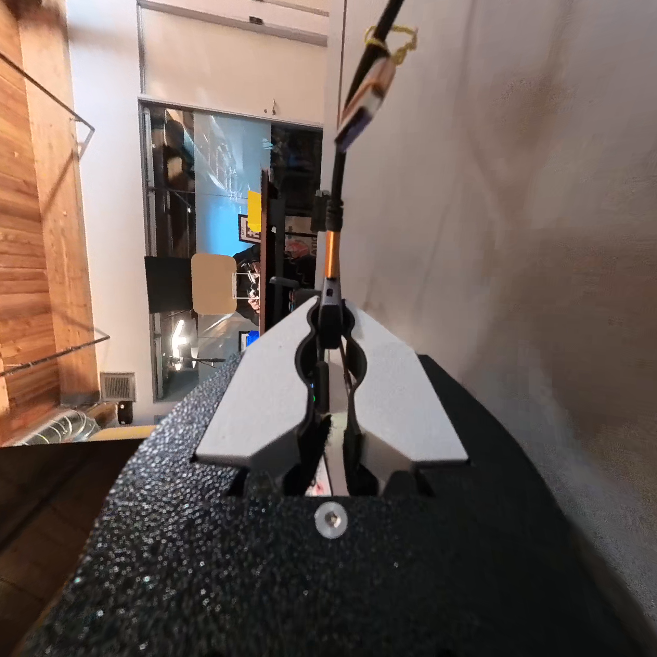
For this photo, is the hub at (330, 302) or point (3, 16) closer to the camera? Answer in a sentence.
That would be the hub at (330, 302).
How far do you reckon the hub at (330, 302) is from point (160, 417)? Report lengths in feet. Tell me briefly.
Just about 14.9 feet.
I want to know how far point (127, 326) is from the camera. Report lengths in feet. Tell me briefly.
11.7 feet, roughly.
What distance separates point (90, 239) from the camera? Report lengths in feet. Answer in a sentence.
I'd estimate 10.9 feet.
